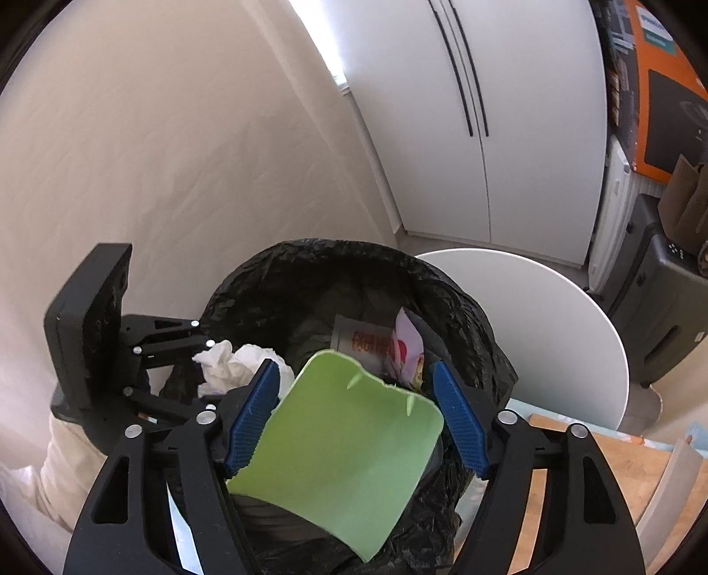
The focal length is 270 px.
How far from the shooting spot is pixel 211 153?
486 millimetres

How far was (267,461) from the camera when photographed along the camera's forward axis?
10.7cm

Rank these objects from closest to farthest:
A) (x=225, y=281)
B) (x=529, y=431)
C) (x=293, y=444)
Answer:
(x=529, y=431), (x=293, y=444), (x=225, y=281)

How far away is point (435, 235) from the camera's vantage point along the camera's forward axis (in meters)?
1.427

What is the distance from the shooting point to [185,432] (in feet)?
0.207

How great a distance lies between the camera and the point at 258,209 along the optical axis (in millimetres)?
619

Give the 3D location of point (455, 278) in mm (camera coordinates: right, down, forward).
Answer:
(126, -19, 320)

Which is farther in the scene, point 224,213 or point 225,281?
point 224,213

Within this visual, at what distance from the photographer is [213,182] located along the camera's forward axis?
0.512m

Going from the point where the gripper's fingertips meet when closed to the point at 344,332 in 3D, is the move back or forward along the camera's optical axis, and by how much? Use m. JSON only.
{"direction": "forward", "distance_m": 0.114}

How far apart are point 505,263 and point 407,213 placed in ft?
3.953

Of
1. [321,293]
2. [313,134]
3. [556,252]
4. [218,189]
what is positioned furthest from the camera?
[556,252]

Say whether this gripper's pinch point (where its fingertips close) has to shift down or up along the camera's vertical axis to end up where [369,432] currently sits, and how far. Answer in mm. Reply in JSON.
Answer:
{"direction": "down", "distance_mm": 32}

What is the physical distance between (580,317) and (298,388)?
28.0cm

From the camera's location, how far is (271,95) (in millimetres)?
547

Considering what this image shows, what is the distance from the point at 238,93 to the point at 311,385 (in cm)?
69.0

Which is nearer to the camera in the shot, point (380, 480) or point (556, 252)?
point (380, 480)

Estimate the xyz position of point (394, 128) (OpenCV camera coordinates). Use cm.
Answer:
(17.5, -70.7, 99.6)

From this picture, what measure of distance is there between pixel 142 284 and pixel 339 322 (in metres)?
0.458

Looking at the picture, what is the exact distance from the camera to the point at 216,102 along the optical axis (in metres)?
0.450

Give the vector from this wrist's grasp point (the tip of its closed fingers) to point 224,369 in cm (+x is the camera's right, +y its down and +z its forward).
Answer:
(-8.9, 1.5, 3.8)

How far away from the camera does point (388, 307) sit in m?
0.253

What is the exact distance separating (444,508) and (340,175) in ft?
2.807

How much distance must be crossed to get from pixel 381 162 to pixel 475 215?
0.512 meters

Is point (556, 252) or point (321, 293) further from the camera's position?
point (556, 252)

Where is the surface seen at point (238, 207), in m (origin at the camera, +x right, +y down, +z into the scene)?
(-0.267, -0.202, 0.575)

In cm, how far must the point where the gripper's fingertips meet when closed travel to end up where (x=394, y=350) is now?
11.5
